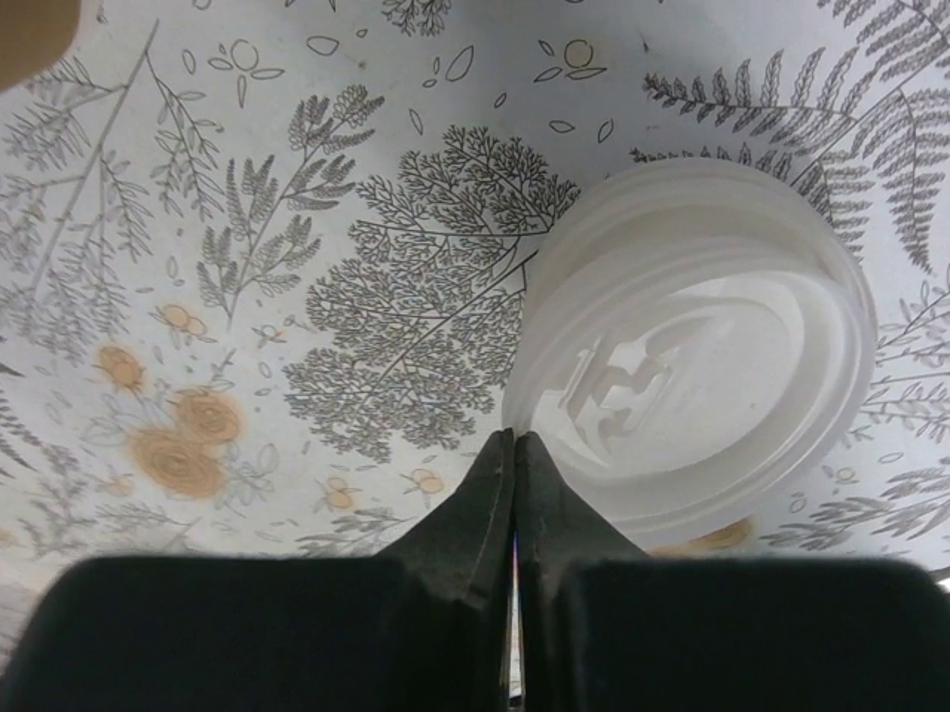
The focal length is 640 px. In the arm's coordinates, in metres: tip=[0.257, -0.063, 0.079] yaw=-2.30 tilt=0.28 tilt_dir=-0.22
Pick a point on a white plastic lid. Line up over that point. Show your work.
White plastic lid: pixel (690, 374)
Spot straight below the gripper: (550, 283)
Gap right in the image ≈ 0.040 m
Gap up in the image ≈ 0.010 m (as if seen from straight overhead; perspective puts the point's pixel below the landing spot)
Image right, in the arm's axes = (cos(yaw), sin(yaw)) = (cos(-2.30), sin(-2.30)) = (-0.666, -0.746)
Image up, in the arm's axes = (-sin(yaw), cos(yaw)) = (0.746, -0.666)
Move = gap right · image right + gap up · image up = 0.040 · (-0.666, -0.746) + 0.010 · (0.746, -0.666) = (-0.019, -0.037) m
New position = tip + move = (0.257, -0.063) + (-0.019, -0.037) = (0.238, -0.100) m
Length of the move = √((-0.019)² + (-0.037)²) = 0.042 m
Lined up before the move (within 0.02 m)? 0.042 ≥ 0.02, so no
